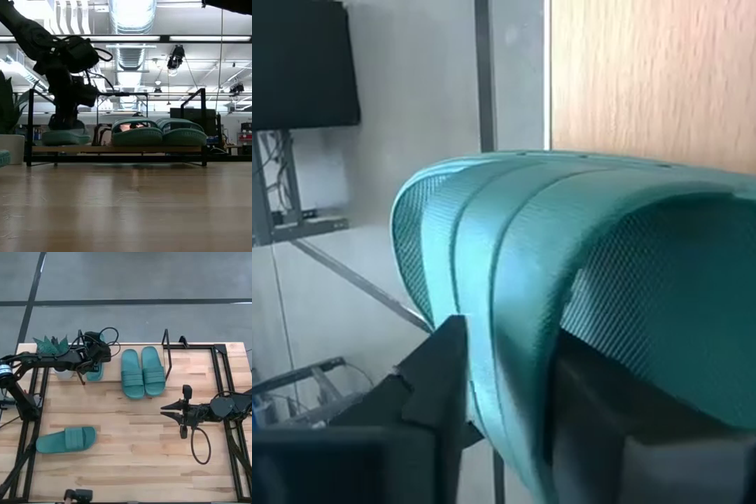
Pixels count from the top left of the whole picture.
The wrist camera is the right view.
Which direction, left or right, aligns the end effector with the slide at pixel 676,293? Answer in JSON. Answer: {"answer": "right"}
